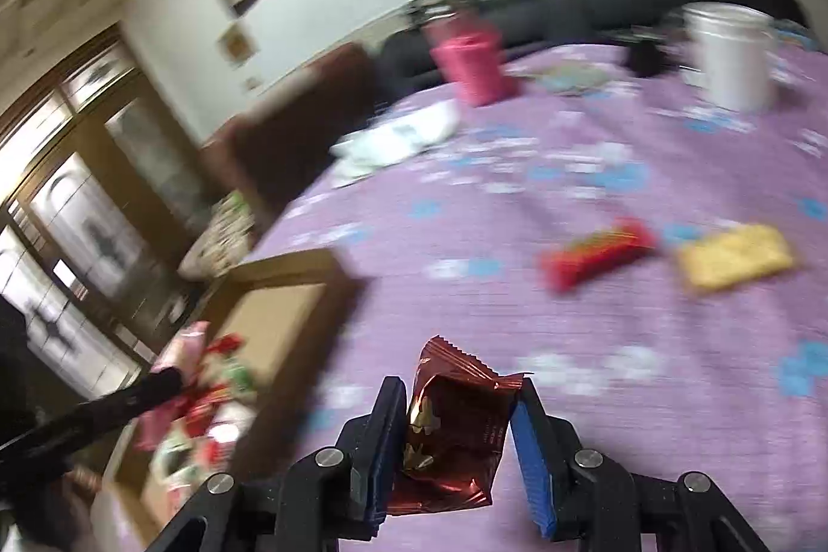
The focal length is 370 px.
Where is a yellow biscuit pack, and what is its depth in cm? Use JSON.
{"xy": [734, 257], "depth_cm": 16.9}
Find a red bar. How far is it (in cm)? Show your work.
Location: (599, 251)
Edges: (588, 234), (606, 273)
Size in pixels = √((606 - 588)² + (273 - 234)²) = 43 px
Real size ≈ 2.6 cm
Distance from the camera = focal length × real size / size in pixels = 370 × 2.6 / 43 = 22.4 cm
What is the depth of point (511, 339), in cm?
21.5
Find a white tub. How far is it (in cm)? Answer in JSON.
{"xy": [731, 55], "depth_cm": 22.0}
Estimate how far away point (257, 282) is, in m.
0.39
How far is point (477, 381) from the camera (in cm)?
10.9
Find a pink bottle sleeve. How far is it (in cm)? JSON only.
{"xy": [472, 61], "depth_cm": 43.8}
